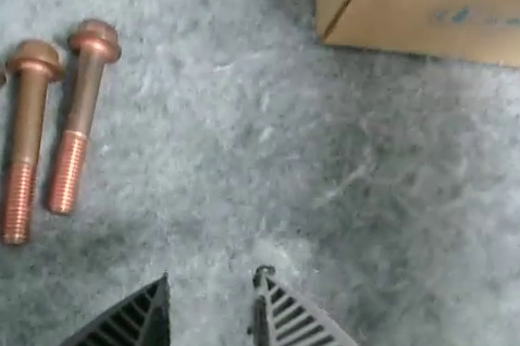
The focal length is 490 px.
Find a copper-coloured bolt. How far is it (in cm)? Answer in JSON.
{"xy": [34, 61], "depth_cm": 17.5}
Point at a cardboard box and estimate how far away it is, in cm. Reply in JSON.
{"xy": [474, 9], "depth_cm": 19.2}
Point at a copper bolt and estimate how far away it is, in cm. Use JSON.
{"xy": [95, 38], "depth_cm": 18.2}
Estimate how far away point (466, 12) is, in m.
0.19
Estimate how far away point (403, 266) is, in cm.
18.6
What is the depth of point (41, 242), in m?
0.17
